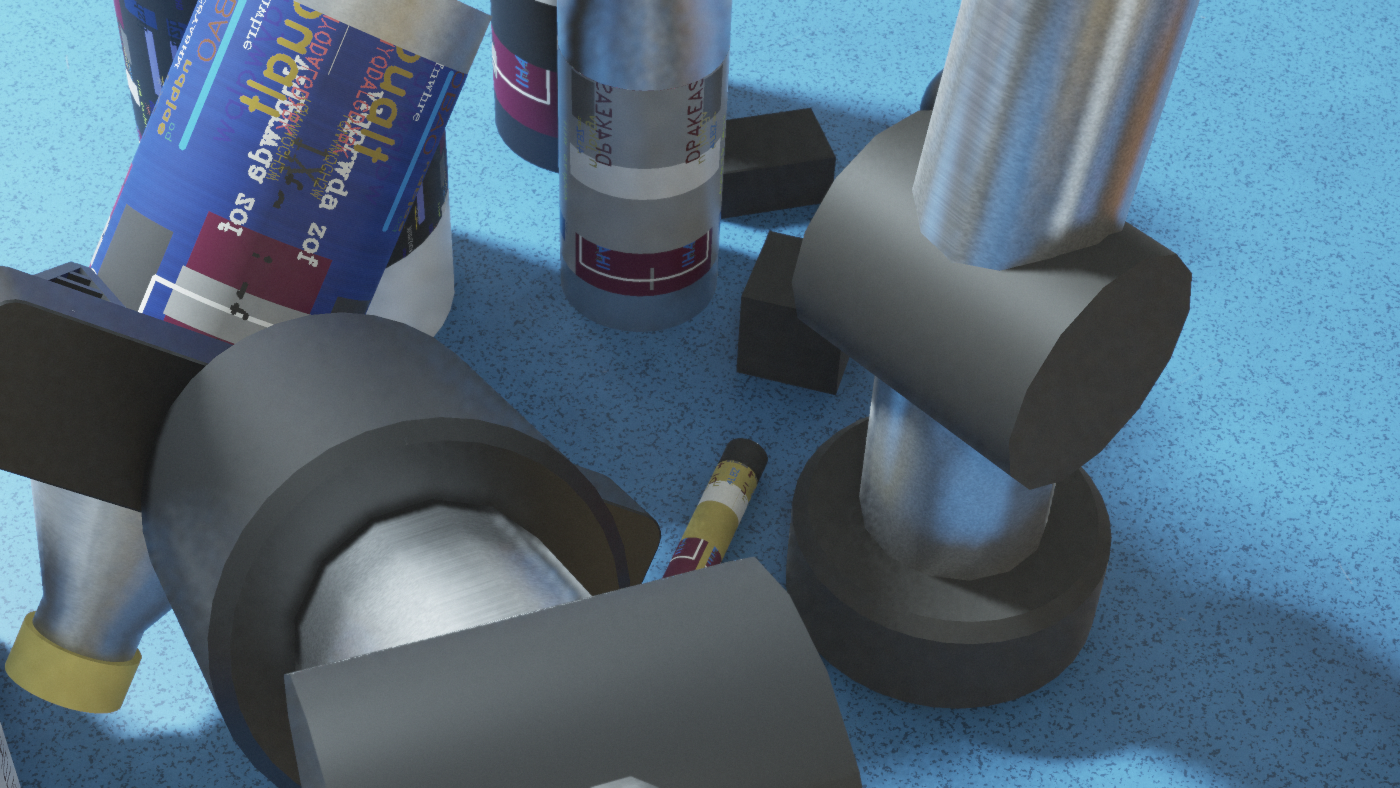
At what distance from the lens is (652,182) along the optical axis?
2.095 ft

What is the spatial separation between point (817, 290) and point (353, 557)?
206mm

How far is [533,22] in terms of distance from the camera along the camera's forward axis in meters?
0.694

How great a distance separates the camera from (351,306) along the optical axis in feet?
1.710

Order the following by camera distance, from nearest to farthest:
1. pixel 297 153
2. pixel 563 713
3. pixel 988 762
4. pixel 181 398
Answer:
pixel 563 713, pixel 181 398, pixel 297 153, pixel 988 762

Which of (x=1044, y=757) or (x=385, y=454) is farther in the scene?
(x=1044, y=757)

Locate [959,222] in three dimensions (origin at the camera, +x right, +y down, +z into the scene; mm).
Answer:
(58, -39, 496)

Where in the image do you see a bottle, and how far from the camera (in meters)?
(240, 248), 0.499 meters

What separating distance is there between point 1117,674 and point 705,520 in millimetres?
119

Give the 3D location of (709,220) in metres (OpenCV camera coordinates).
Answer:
(0.003, -0.052, 0.664)

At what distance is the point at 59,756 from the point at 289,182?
169 millimetres

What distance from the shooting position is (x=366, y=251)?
0.516 metres

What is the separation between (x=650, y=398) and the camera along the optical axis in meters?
0.660

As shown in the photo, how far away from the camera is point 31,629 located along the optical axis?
0.533 metres

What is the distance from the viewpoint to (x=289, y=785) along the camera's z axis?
363mm

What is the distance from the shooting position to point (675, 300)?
0.675 metres

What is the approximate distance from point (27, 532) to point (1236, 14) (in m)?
0.469

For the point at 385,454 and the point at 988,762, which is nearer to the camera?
the point at 385,454
